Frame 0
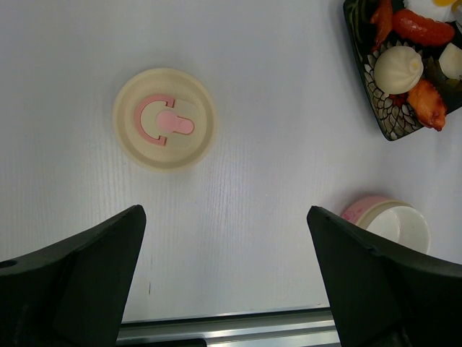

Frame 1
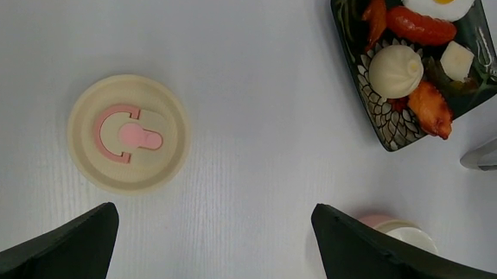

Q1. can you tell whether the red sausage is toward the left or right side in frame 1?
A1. right

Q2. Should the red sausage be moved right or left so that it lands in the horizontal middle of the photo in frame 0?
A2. left

